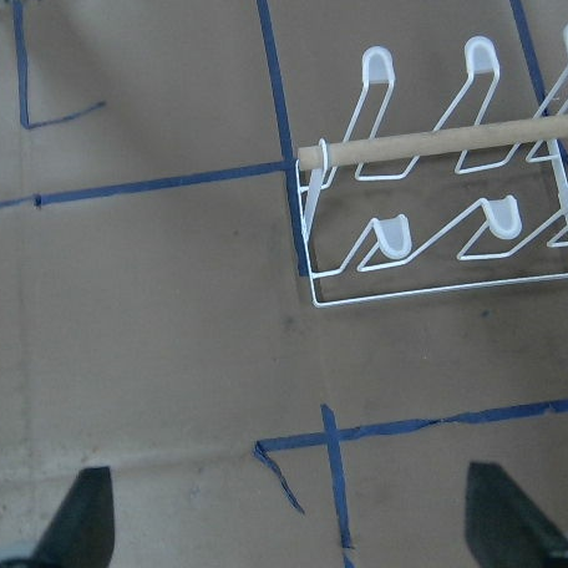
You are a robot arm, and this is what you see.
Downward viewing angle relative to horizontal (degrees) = 80
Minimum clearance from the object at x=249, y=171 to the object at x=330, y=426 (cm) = 21.0
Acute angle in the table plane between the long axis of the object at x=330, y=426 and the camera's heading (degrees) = 11
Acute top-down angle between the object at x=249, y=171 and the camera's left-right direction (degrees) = 8
